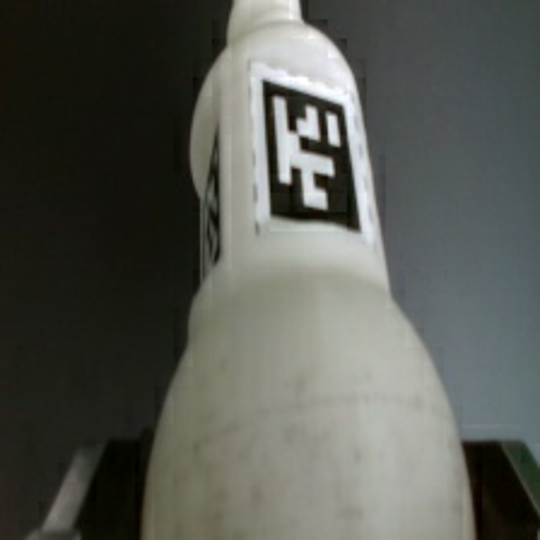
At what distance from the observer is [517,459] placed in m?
0.075

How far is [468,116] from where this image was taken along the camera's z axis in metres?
0.180

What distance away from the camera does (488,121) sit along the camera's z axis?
181mm

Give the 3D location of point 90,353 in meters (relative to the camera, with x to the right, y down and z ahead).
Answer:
(-0.080, 0.021, 0.167)

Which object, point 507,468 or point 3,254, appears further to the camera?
point 3,254

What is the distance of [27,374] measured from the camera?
0.165m

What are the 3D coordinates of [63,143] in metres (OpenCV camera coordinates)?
(-0.093, -0.031, 0.169)

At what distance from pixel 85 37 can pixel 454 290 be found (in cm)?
17.9

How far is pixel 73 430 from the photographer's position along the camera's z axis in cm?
16.6

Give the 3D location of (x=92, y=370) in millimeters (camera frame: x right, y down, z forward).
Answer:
(-79, 26, 167)

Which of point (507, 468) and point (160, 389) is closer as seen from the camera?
point (507, 468)

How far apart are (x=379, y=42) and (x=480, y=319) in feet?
0.283

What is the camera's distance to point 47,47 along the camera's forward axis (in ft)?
0.560

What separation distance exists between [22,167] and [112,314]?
54 mm

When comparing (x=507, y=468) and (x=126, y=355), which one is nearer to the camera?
(x=507, y=468)

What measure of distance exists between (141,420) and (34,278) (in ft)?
0.190

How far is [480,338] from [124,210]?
0.165m

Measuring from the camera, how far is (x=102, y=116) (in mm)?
171

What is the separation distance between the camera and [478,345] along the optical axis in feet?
0.577

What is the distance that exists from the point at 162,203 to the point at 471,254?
0.465ft

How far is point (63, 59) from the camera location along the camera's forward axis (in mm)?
171
